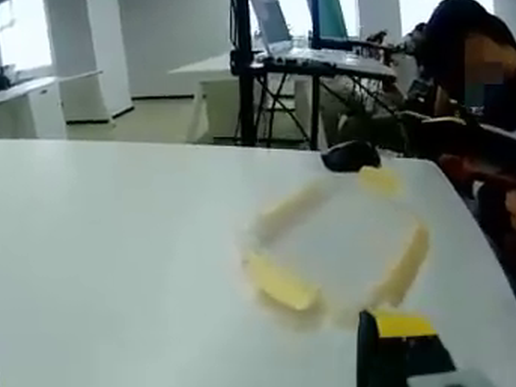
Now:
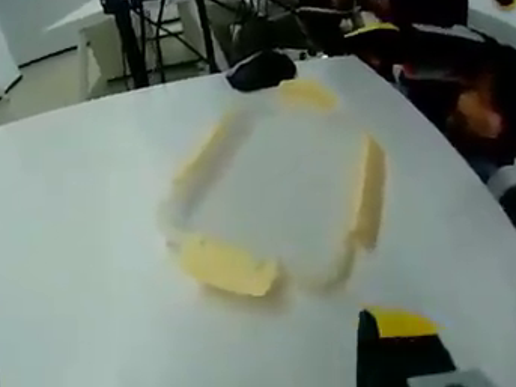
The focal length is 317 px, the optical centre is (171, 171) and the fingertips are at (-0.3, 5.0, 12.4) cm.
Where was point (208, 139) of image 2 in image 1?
[292, 196]
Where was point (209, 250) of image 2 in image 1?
[272, 270]
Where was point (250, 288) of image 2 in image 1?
[295, 300]
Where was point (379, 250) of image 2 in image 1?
[401, 306]
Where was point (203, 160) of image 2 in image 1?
[284, 210]
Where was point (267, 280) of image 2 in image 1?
[308, 298]
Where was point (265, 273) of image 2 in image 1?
[308, 293]
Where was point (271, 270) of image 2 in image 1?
[313, 293]
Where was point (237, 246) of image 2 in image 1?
[294, 272]
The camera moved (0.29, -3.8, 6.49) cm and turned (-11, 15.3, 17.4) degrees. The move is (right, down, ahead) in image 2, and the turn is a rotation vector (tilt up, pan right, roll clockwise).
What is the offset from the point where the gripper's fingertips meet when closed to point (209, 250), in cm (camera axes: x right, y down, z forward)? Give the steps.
In image 1: (272, 270)
Lens distortion: small
Without the rotation = (272, 270) rotated by (11, -15.3, -17.4) degrees = (197, 184)
Parallax in y = 184 - 250 = -66 px
Pixels from centre = 184 - 171 = 13 px
Depth = (focal length * move down - pixels from centre * move ahead) / parallax = (317 * (-3.8) - 13 * 6.49) / (-66) = (-1204.6 - 84.37) / (-66) = -1288.97 / (-66) = 19.5 cm
Right of the camera ~ 2.4 cm
Down from the camera ~ 5.0 cm
From the fingertips = (right, down, depth) - fingertips = (2.4, 5.0, 19.5) - (-0.3, 5.0, 12.4) = (2.7, 0.0, 7.1) cm
Between the fingers? no
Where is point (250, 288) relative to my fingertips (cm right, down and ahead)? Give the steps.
In image 1: (295, 300)
Lens distortion: significant, but it mostly cancels in the depth
Without the rotation = (295, 300) rotated by (11, -15.3, -17.4) degrees = (222, 202)
Parallax in y = 202 - 288 = -86 px
Pixels from centre = 202 - 171 = 31 px
Depth = (focal length * move down - pixels from centre * move ahead) / parallax = (317 * (-3.8) - 31 * 6.49) / (-86) = (-1204.6 - 201.19) / (-86) = -1405.79 / (-86) = 16.3 cm
Right of the camera ~ 4.4 cm
Down from the camera ~ 6.5 cm
From the fingertips = (right, down, depth) - fingertips = (4.4, 6.5, 16.3) - (-0.3, 5.0, 12.4) = (4.7, 1.5, 3.9) cm
Between the fingers? no
